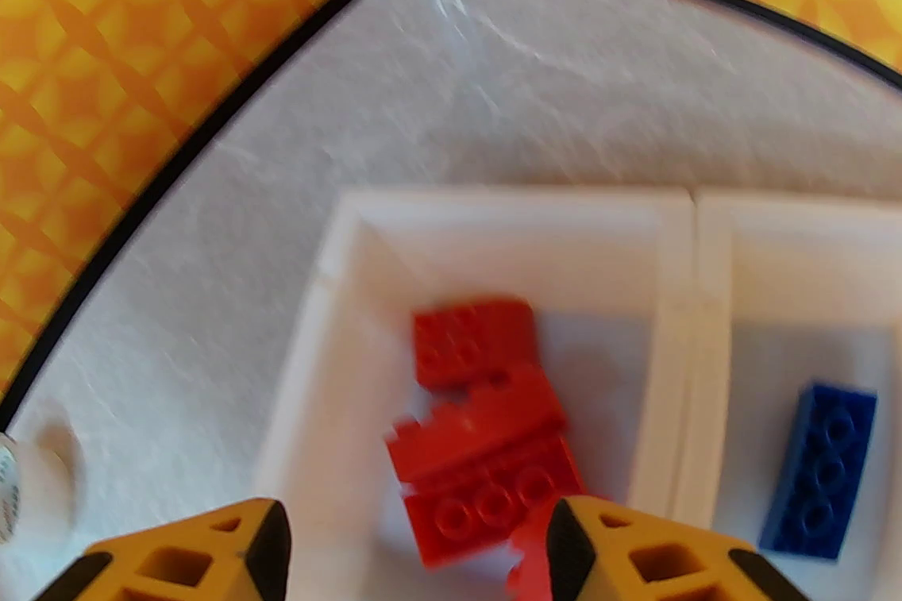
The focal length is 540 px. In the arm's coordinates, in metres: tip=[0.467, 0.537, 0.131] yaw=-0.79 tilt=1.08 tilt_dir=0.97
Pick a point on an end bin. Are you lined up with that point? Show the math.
End bin: at (504, 205)
Where the gripper would land if it went straight down: (504, 521)
Error right in the picture ≈ 0.017 m
Error up in the picture ≈ 0.094 m
Picture right, in the arm's axes = (cos(yaw), sin(yaw)) = (cos(-0.79), sin(-0.79)) = (0.704, -0.710)
Picture up, in the arm's axes = (-sin(yaw), cos(yaw)) = (0.710, 0.704)
Move = error right × picture right + error up × picture up = 0.017 × (0.704, -0.710) + 0.094 × (0.710, 0.704) = (0.079, 0.054) m
Target = tip + move = (0.467, 0.537) + (0.079, 0.054) = (0.546, 0.591) m
Length of the move = √(0.079² + 0.054²) = 0.096 m
Lined up (within 0.02 m)? 0.096 ≥ 0.02, so no
